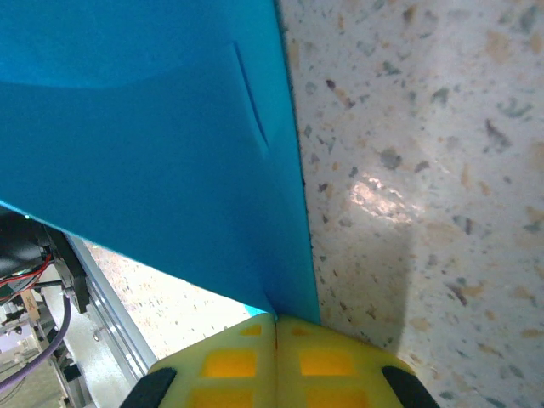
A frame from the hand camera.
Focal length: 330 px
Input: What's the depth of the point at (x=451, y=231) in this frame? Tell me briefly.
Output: It's about 5.2 centimeters away.
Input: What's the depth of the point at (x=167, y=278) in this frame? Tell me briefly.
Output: Estimated at 14.9 centimeters.
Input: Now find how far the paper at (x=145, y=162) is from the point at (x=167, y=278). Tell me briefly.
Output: Somewhere around 8.9 centimeters.
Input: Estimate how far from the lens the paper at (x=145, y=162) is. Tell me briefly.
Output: Depth: 7.2 centimeters.
